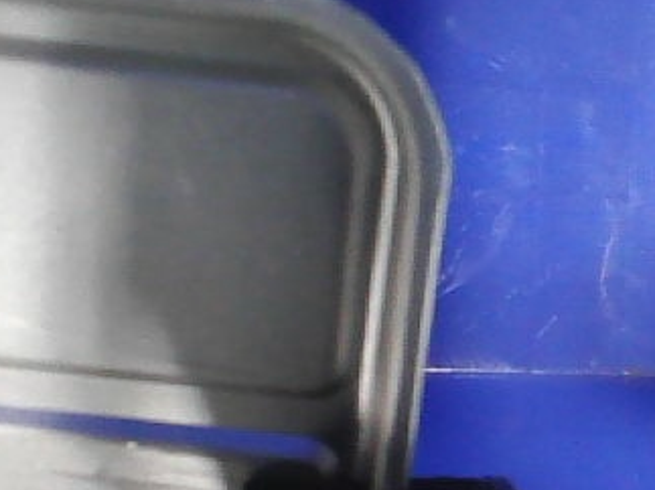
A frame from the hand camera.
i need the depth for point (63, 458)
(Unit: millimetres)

The camera is 122 millimetres from point (63, 458).

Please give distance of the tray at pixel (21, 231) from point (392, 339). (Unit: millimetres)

45 millimetres or so.

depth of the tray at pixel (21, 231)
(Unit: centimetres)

Roughly 11.7 centimetres.

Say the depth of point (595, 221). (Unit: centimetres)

Depth: 31.3 centimetres.

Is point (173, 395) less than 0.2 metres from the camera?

Yes

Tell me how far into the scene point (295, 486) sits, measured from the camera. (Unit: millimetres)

105 millimetres.

